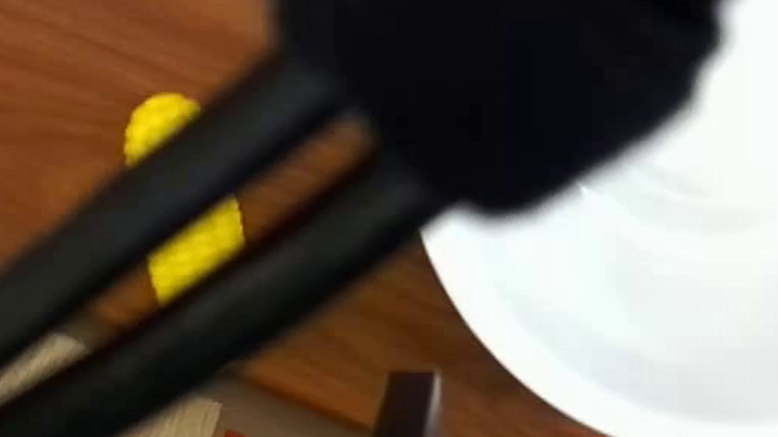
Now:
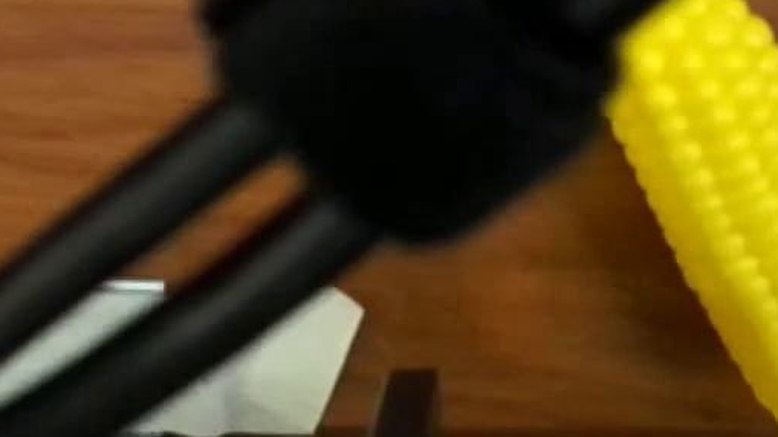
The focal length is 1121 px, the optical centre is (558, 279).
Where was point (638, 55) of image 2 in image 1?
[136, 126]
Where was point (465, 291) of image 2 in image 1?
[44, 209]
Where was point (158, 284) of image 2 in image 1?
out of view
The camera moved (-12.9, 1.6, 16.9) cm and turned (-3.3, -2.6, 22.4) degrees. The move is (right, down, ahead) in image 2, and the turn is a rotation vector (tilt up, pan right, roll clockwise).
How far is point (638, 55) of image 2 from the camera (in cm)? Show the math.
Same point in image 1: (136, 126)
Lens distortion: small
With the camera's turn undone = (136, 126) rotated by (3.3, 2.6, -22.4) degrees = (152, 226)
Shift in x = 152 - 638 = -486 px
Pixels from centre = 152 - 558 = -406 px
Depth = (focal length × move right - pixels from centre × move ahead) / shift = (1121 × (-12.9) - (-406) × 16.9) / (-486) = (-14460.9 - (-6861.4)) / (-486) = -7599.5 / (-486) = 15.6 cm
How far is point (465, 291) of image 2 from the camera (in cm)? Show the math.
Same point in image 1: (44, 209)
Lens distortion: small
With the camera's turn undone = (44, 209) rotated by (3.3, 2.6, -22.4) degrees = (103, 336)
Shift in x = 103 - 465 = -362 px
Pixels from centre = 103 - 558 = -455 px
Depth = (focal length × move right - pixels from centre × move ahead) / shift = (1121 × (-12.9) - (-455) × 16.9) / (-362) = (-14460.9 - (-7689.5)) / (-362) = -6771.4 / (-362) = 18.7 cm
